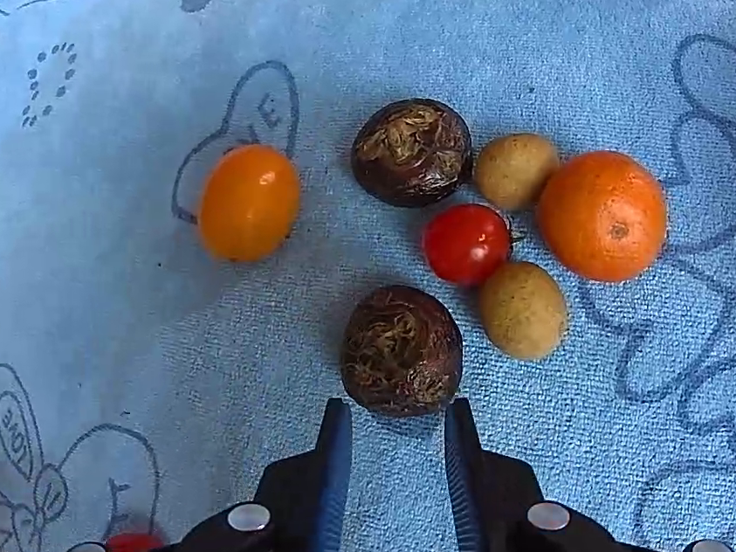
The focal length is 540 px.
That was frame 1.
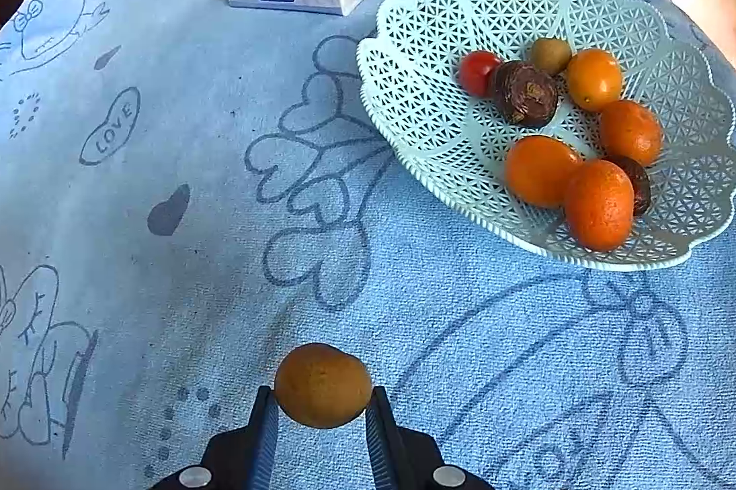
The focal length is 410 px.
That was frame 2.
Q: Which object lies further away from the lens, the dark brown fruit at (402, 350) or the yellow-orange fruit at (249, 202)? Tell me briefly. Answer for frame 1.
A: The yellow-orange fruit, by depth.
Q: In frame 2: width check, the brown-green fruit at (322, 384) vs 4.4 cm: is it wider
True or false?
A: False
